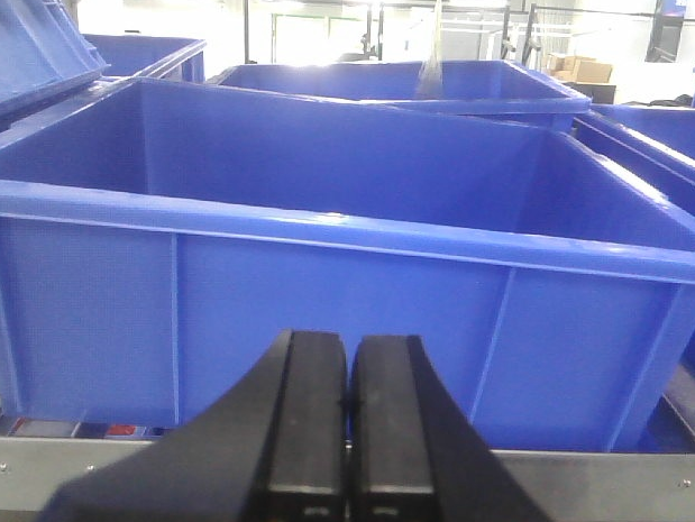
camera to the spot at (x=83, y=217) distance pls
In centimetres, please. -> ~29.5 cm
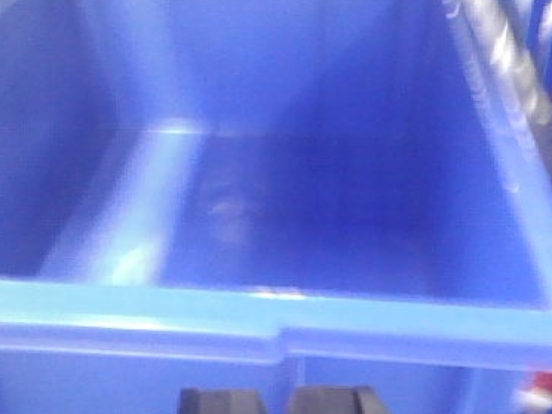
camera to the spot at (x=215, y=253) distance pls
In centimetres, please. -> ~57.6 cm
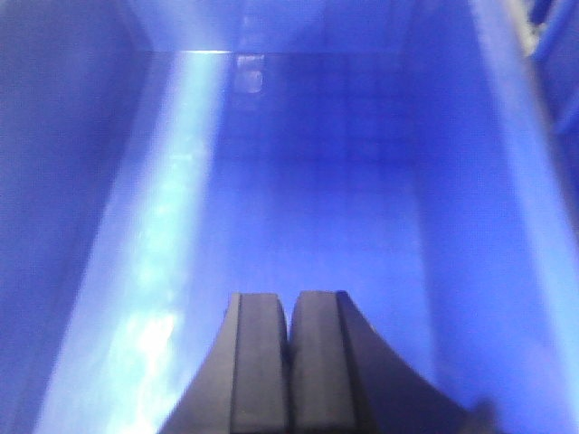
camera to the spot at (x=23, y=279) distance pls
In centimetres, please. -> ~32.9 cm
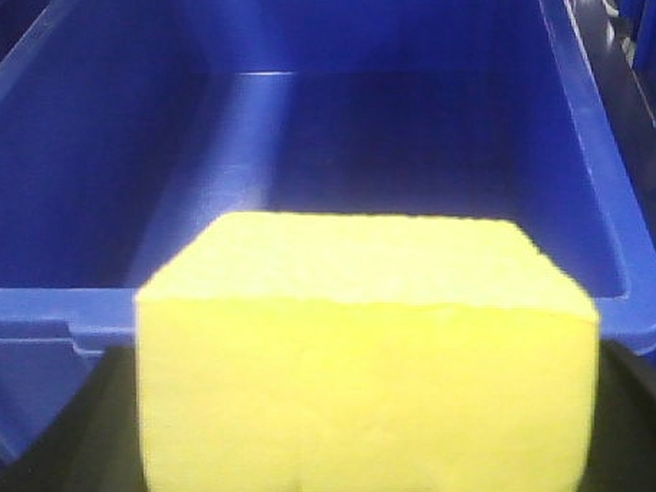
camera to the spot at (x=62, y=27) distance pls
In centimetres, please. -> ~48.2 cm
